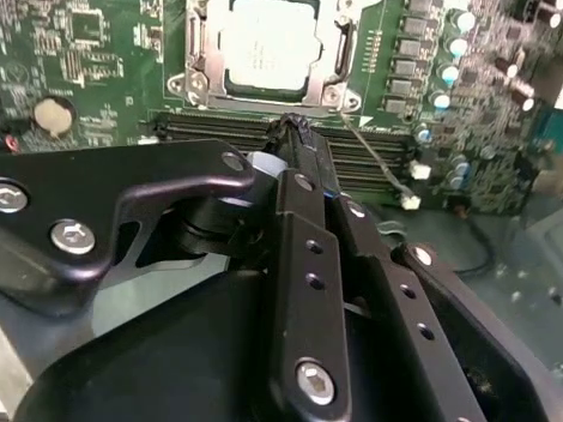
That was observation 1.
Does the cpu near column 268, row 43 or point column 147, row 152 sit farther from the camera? cpu near column 268, row 43
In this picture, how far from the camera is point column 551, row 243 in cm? 23.0
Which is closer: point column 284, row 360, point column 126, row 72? point column 284, row 360
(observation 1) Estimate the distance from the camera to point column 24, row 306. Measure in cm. 7.2
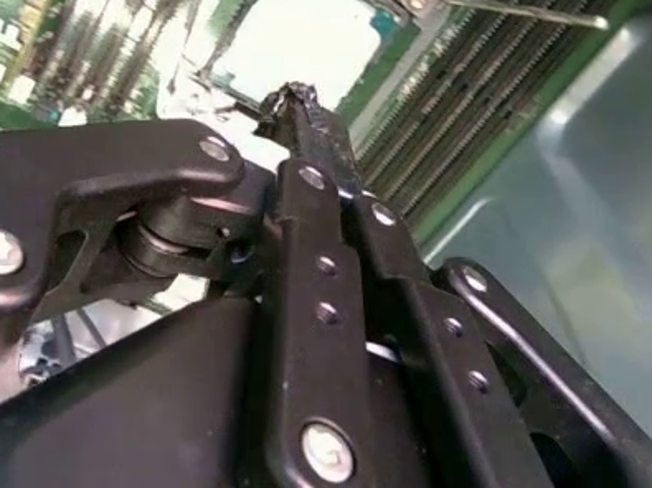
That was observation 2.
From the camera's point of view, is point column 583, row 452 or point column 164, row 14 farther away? point column 164, row 14
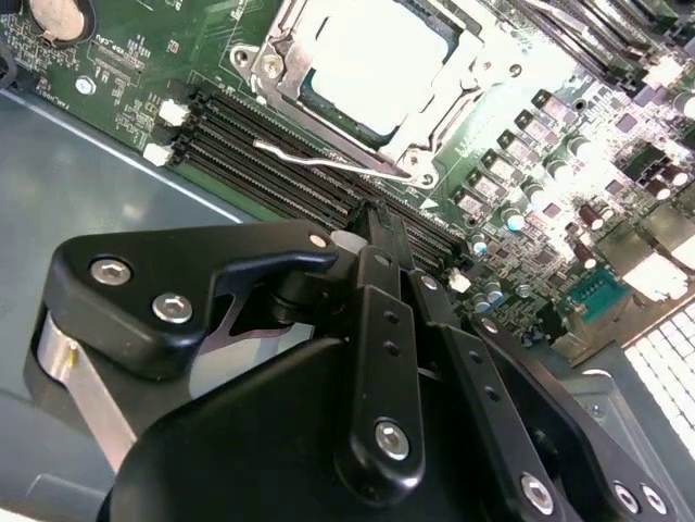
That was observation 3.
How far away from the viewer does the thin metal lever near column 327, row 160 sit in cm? 19.4
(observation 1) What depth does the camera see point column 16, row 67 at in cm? 24.3
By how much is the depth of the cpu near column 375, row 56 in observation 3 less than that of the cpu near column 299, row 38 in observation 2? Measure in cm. 5.3
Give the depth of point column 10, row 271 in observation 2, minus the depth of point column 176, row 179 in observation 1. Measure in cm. -3.0
